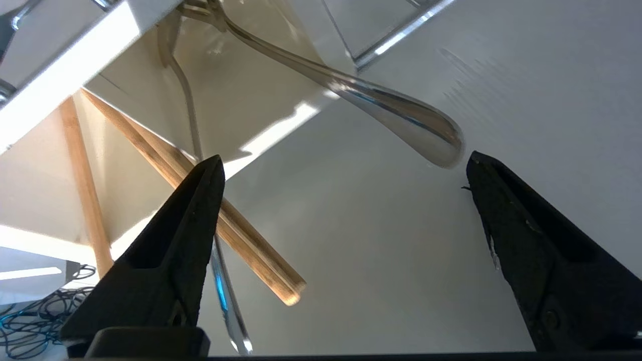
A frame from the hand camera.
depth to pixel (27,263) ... 52.3 centimeters
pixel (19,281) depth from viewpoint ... 54.9 centimeters
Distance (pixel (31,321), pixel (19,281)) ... 40.4 centimeters
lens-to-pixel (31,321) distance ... 83.0 centimeters
